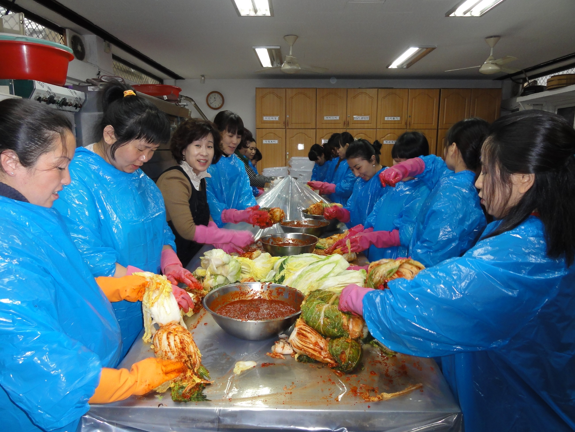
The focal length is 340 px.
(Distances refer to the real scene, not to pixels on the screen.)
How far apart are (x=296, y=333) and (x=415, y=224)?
4.10 ft

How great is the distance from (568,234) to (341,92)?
27.4 feet

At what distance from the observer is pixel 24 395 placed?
824mm

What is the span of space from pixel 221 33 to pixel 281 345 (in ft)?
18.0

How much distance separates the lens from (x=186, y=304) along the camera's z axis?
149cm

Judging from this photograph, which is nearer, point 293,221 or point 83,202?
point 83,202

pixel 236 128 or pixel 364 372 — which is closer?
pixel 364 372

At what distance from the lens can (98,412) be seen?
105 cm

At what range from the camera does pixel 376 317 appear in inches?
45.5

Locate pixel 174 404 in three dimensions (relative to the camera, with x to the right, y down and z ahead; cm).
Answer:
(-35, 58, 106)

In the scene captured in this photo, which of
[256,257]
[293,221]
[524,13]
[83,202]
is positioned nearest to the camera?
[83,202]

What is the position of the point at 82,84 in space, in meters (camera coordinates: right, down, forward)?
(-2.28, -1.46, 3.83)

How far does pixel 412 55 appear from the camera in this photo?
6840mm

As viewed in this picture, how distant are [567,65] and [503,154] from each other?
860 cm

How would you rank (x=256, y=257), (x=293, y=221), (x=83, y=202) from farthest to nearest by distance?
(x=293, y=221), (x=256, y=257), (x=83, y=202)

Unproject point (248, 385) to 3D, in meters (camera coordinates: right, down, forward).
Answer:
(-0.13, 0.57, 1.15)

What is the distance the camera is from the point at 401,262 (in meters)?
1.48

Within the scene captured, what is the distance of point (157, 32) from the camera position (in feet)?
18.0

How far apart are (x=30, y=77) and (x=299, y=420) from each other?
292cm

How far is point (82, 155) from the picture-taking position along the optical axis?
5.46 ft

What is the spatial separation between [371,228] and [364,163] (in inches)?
34.3

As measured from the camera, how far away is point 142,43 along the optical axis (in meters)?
6.13

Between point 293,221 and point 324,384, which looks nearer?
point 324,384
